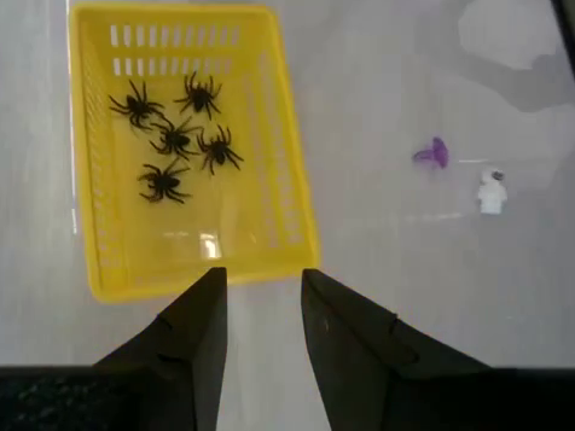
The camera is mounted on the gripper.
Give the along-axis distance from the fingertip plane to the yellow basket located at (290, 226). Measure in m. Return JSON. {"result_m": 0.108}
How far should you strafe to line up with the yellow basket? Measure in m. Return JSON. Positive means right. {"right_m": 0.023}
